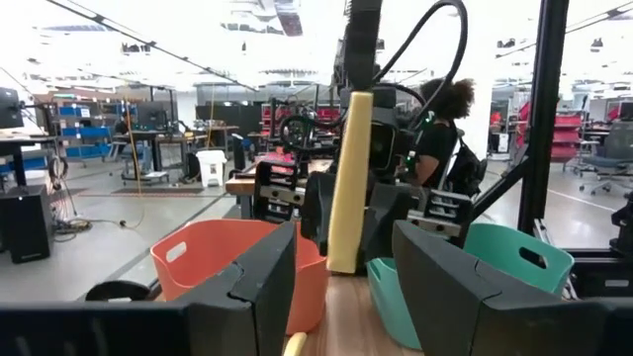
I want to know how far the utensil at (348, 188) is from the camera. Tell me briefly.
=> Somewhere near 193 mm.
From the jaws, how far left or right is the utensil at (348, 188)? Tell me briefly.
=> Roughly 8 mm to the right.
